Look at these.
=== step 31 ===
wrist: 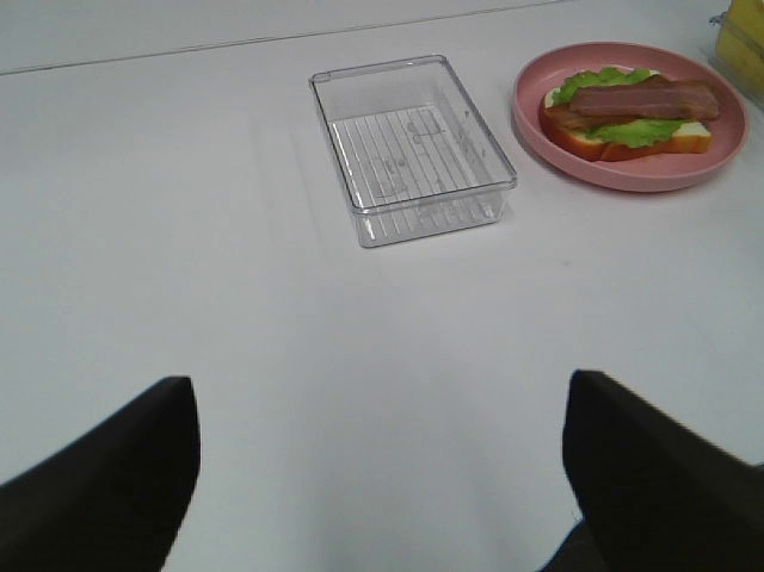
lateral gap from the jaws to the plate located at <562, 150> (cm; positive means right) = +16
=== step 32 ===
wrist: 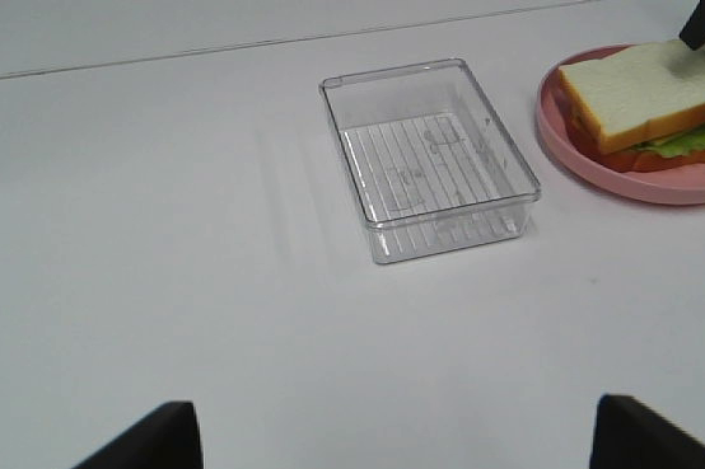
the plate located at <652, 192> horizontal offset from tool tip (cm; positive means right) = +21
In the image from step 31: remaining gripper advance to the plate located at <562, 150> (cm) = 41
